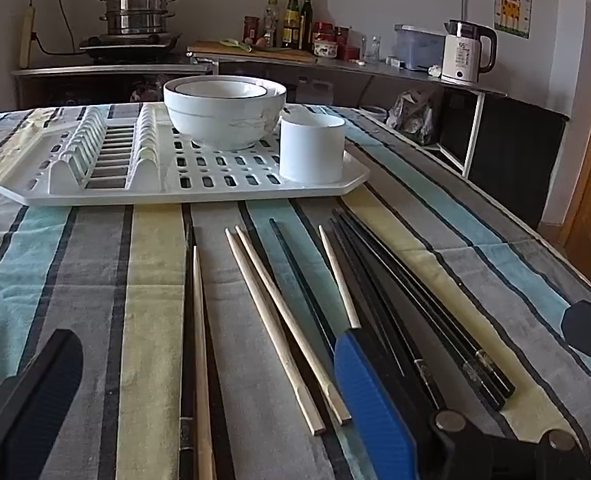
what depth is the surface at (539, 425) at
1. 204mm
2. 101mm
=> 1. 204mm
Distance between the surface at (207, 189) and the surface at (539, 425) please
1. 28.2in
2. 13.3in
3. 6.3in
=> 2. 13.3in
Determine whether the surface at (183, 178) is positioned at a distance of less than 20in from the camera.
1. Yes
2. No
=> 1. Yes
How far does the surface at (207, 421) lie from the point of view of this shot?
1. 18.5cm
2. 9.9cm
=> 1. 18.5cm
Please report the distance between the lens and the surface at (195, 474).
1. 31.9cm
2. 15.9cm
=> 2. 15.9cm
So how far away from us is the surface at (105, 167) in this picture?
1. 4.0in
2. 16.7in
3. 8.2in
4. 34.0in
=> 2. 16.7in
